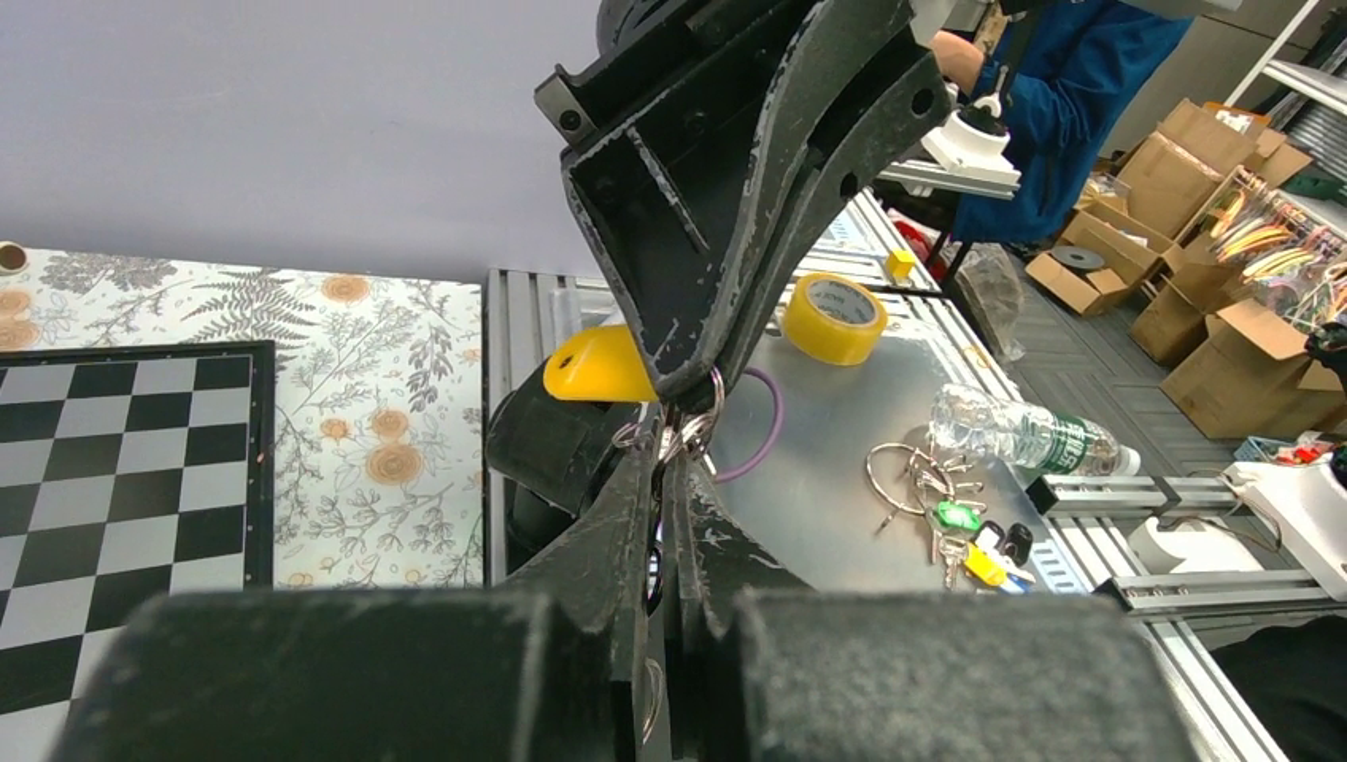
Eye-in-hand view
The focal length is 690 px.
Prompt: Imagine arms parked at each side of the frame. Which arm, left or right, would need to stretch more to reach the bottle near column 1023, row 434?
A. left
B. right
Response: A

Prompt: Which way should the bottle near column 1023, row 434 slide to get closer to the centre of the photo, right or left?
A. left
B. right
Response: A

